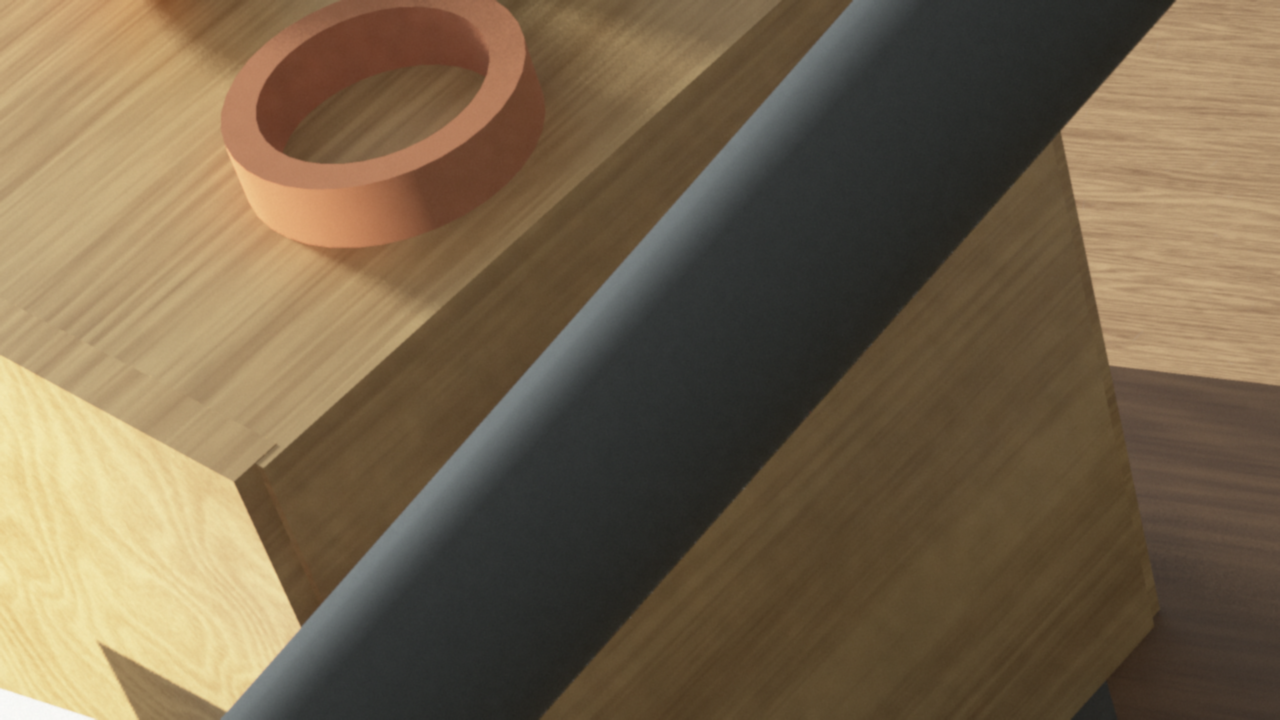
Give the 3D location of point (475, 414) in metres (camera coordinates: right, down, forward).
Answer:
(-0.050, 0.017, 1.030)

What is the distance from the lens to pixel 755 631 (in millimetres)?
1177

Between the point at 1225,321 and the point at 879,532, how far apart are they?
4.960ft

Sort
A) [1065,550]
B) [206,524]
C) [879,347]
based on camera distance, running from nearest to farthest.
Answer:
[206,524]
[879,347]
[1065,550]

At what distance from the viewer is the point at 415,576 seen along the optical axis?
657 mm

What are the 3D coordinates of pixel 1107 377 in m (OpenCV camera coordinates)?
(0.180, 0.007, 1.299)

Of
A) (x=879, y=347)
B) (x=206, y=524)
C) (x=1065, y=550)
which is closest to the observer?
(x=206, y=524)

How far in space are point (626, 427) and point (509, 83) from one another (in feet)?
1.304

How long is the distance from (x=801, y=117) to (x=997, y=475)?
61.8 centimetres

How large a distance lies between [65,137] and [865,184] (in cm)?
52.0

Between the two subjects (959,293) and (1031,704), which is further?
(1031,704)

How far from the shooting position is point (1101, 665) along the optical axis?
1363mm

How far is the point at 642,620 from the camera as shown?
3.699 feet

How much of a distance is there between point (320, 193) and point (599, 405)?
0.382 m

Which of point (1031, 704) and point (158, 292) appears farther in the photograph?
point (1031, 704)

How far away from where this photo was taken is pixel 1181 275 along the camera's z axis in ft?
8.940

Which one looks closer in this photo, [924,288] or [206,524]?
[206,524]

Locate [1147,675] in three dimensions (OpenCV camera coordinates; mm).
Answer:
(205, 128, 1367)

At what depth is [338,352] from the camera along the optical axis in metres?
0.999

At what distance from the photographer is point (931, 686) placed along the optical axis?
4.179 ft

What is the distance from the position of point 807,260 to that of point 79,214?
480 mm

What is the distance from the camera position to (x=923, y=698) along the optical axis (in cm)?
127.3

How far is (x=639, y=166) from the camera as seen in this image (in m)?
1.048
